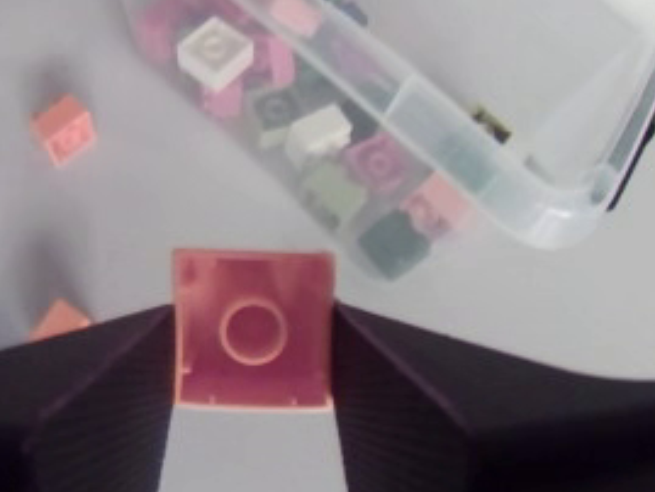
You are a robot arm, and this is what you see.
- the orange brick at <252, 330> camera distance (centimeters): 10.3
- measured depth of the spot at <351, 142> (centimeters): 22.4
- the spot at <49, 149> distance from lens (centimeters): 28.7
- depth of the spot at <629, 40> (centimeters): 25.0
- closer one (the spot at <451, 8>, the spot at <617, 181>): spot at <617, 181>
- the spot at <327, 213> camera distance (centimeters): 30.9
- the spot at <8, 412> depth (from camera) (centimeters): 4.3
